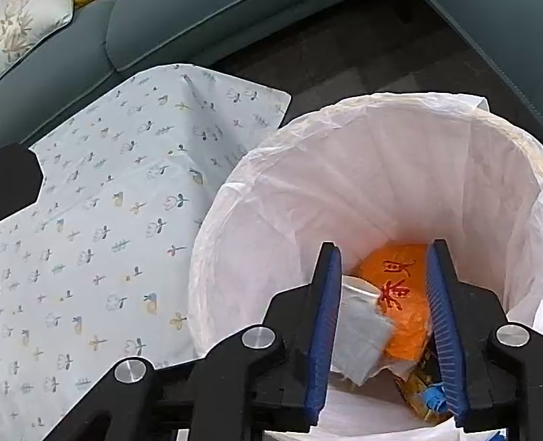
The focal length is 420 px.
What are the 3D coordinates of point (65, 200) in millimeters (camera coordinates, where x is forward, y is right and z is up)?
(472, -251, 14)

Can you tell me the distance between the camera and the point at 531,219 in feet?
0.713

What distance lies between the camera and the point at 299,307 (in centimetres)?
9.4

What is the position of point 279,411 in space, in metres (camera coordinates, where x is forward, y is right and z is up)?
(0.071, 0.000, -0.034)

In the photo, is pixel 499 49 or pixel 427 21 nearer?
pixel 499 49

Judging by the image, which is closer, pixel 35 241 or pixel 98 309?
pixel 98 309

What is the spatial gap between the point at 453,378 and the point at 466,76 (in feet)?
3.075

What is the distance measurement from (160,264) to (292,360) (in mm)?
285

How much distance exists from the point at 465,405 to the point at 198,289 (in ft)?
0.751

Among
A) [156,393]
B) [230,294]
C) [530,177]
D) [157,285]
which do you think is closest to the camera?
[156,393]

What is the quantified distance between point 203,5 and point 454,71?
23.31 inches

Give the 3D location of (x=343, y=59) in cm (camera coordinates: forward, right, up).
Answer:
(104.8, 17.8, 41.9)

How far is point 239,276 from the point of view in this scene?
316mm

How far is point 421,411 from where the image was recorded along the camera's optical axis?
12.99 inches

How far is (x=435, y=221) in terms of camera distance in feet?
1.255

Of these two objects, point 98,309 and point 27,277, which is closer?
point 98,309

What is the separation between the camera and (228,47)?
97.4cm

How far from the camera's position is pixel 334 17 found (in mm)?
1152

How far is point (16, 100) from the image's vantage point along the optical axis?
0.965 m

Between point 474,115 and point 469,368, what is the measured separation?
233mm

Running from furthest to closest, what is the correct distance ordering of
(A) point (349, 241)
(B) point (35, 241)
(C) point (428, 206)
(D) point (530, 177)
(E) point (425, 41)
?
(E) point (425, 41) → (B) point (35, 241) → (A) point (349, 241) → (C) point (428, 206) → (D) point (530, 177)

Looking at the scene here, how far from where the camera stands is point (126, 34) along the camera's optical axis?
34.63 inches

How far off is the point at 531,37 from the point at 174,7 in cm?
74.1
